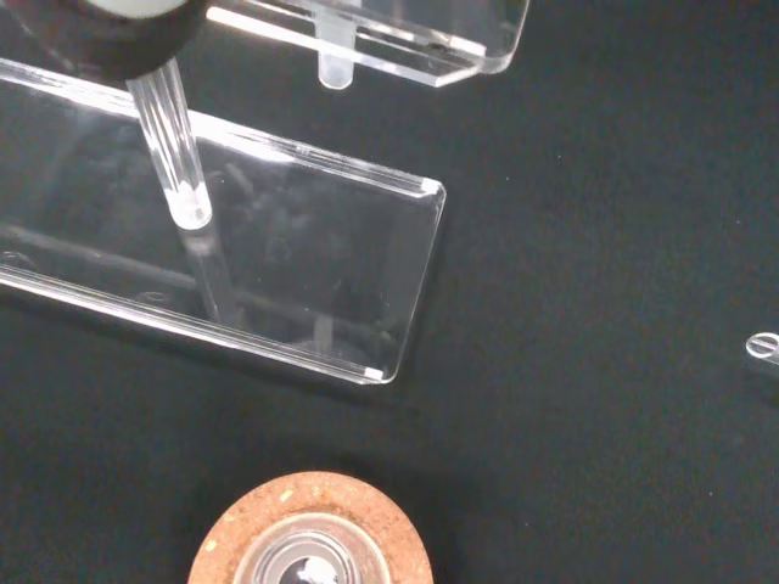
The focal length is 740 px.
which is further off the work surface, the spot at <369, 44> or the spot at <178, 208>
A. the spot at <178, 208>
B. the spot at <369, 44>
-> B
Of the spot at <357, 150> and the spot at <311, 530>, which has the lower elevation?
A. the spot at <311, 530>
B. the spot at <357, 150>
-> B
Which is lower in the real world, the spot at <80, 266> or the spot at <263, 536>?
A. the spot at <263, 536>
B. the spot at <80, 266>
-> B
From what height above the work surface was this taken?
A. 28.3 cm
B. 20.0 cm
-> A
